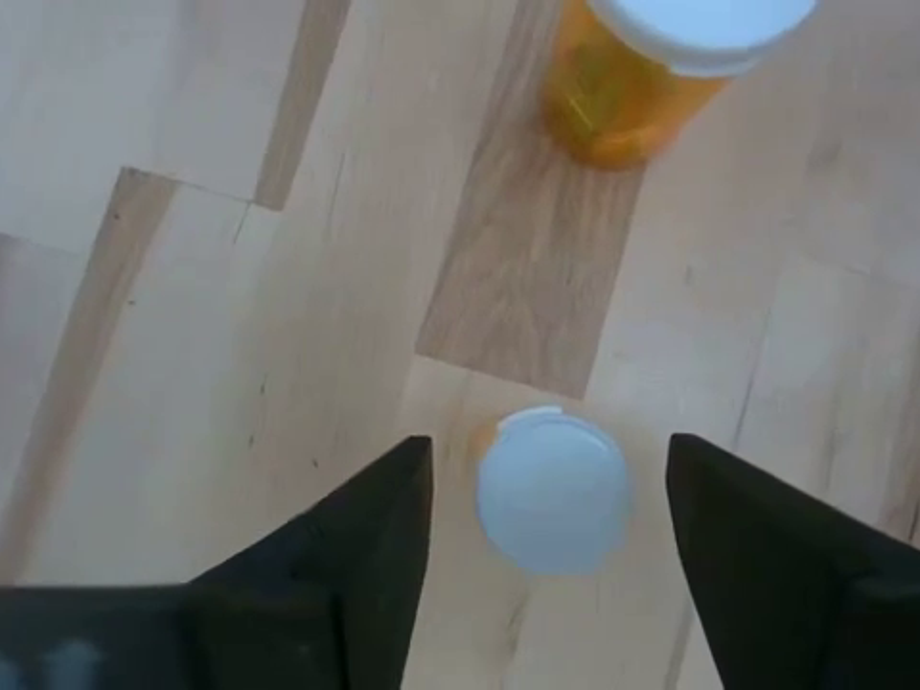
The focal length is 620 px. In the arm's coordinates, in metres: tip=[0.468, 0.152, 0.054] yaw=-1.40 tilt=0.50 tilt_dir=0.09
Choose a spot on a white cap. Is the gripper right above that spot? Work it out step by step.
White cap: pixel (554, 497)
Going straight down, the gripper lands at: (535, 454)
Gap right in the image ≈ 0.001 m
Gap up in the image ≈ -0.006 m
Image right, in the arm's axes = (cos(yaw), sin(yaw)) = (cos(-1.40), sin(-1.40)) = (0.170, -0.985)
Image up, in the arm's axes = (-sin(yaw), cos(yaw)) = (0.985, 0.170)
Move = gap right × image right + gap up × image up = 0.001 × (0.170, -0.985) + (-0.006) × (0.985, 0.170) = (-0.006, -0.002) m
Target = tip + move = (0.468, 0.152) + (-0.006, -0.002) = (0.462, 0.150) m
Length of the move = √((-0.006)² + (-0.002)²) = 0.006 m
Lined up (within 0.02 m)? 0.006 < 0.02, so yes
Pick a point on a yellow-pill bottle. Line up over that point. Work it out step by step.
Yellow-pill bottle: pixel (648, 54)
Going straight down, the gripper lands at: (535, 454)
Gap right in the image ≈ 0.019 m
Gap up in the image ≈ 0.070 m
Image right, in the arm's axes = (cos(yaw), sin(yaw)) = (cos(-1.40), sin(-1.40)) = (0.170, -0.985)
Image up, in the arm's axes = (-sin(yaw), cos(yaw)) = (0.985, 0.170)
Move = gap right × image right + gap up × image up = 0.019 × (0.170, -0.985) + 0.070 × (0.985, 0.170) = (0.072, -0.007) m
Target = tip + move = (0.468, 0.152) + (0.072, -0.007) = (0.540, 0.145) m
Length of the move = √(0.072² + (-0.007)²) = 0.072 m
Lined up before moving (within 0.02 m)? 0.072 ≥ 0.02, so no
